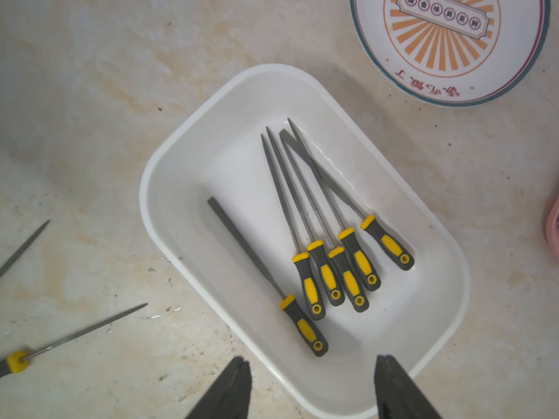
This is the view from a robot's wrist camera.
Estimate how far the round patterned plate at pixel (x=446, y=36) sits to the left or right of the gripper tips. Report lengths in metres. From here, 0.131 m right.
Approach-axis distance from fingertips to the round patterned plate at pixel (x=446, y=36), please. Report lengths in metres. It's 0.241 m.
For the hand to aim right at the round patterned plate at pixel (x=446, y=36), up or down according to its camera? Up, in its own frame.
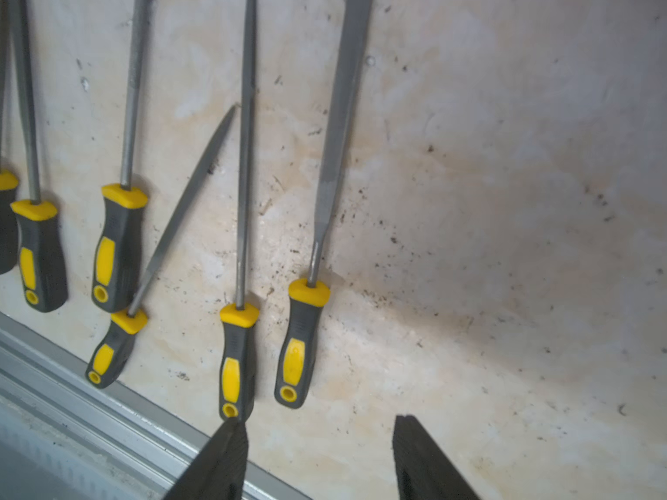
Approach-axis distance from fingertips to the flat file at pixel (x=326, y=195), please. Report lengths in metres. It's 0.045 m.
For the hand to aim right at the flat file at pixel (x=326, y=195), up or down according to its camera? Up, in its own frame.
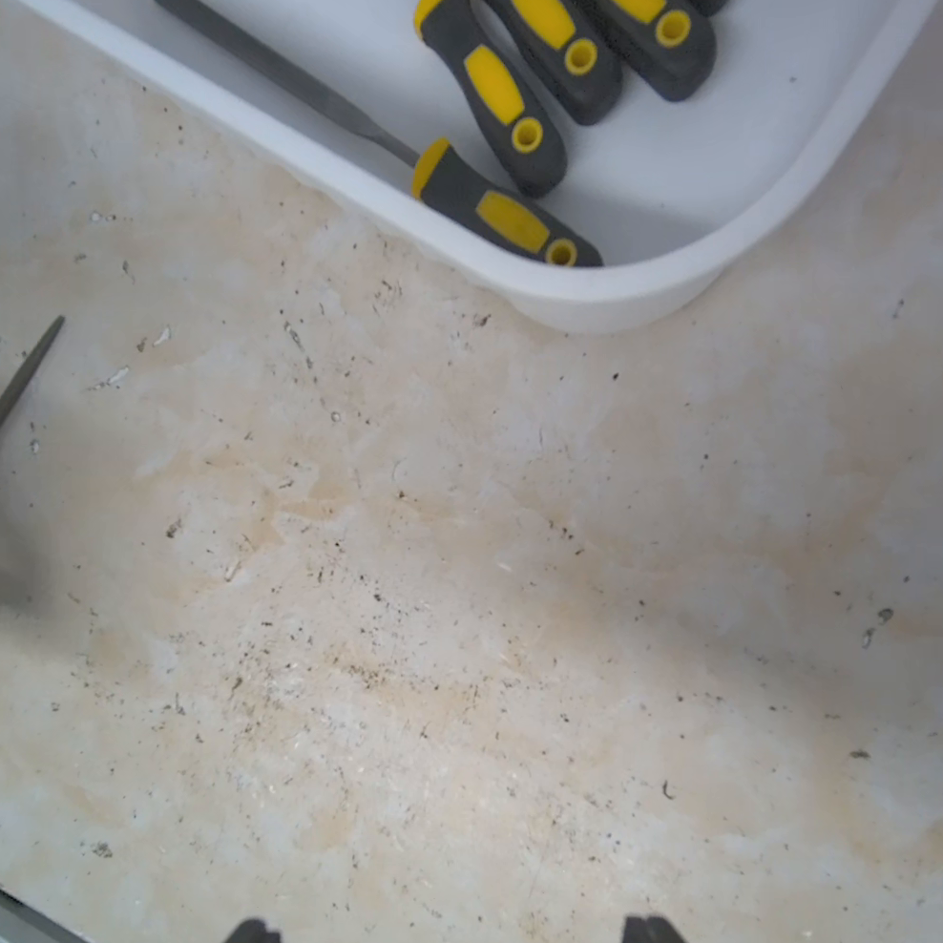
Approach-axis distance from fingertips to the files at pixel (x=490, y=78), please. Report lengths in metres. It's 0.149 m.
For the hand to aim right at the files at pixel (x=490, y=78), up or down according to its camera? Up, in its own frame.
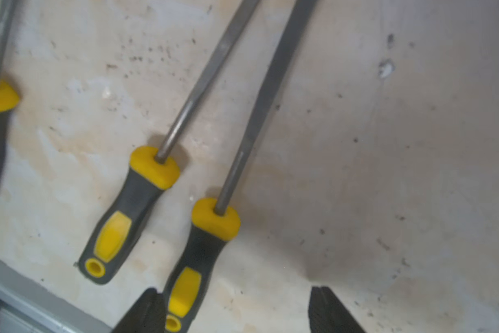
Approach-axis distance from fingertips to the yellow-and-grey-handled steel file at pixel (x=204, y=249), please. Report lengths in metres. It's 0.006 m.
